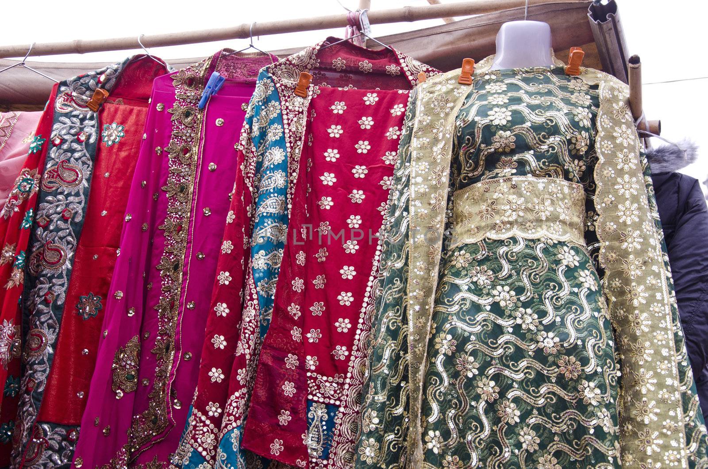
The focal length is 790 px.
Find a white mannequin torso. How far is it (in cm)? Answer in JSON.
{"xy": [523, 45], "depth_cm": 211.1}
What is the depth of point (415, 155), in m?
2.016
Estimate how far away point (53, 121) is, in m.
2.304
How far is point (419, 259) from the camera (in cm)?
188.5
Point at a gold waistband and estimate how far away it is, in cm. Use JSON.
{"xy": [518, 209], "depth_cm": 187.3}
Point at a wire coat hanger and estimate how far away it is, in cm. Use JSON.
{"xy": [360, 32], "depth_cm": 231.0}
